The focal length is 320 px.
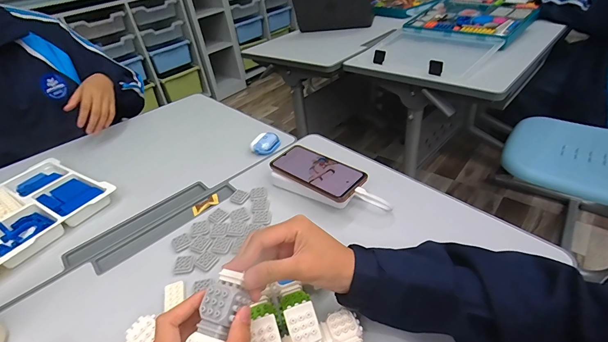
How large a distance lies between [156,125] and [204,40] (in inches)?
67.30

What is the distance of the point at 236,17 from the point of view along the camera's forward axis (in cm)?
247.3

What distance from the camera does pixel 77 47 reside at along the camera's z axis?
925 millimetres

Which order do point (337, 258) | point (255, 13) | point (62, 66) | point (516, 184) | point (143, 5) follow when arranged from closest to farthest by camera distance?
point (337, 258) → point (62, 66) → point (516, 184) → point (143, 5) → point (255, 13)

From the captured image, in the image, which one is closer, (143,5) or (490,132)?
(490,132)

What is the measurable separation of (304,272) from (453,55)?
1.118 m

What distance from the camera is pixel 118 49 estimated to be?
1939mm

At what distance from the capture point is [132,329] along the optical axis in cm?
35.2

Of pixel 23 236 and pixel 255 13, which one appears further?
pixel 255 13

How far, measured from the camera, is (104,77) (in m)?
0.821

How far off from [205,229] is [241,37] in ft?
7.873

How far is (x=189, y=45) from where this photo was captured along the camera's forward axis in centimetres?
226.8

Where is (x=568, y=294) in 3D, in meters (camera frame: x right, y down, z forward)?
(0.240, 0.112, 0.292)

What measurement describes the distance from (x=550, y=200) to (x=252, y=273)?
57.47 inches

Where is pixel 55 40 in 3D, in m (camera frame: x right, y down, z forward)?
(-0.682, -0.357, 0.878)

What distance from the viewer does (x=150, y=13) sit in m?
1.987

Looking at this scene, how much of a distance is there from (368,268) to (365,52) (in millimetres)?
894

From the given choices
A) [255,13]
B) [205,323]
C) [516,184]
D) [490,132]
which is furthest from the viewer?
[255,13]

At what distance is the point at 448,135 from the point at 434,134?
5.01 inches

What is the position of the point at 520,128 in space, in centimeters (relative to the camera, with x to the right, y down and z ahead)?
(76.2, -15.0, 112.5)

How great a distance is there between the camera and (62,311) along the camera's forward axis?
42.3 cm

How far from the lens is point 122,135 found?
0.846 m
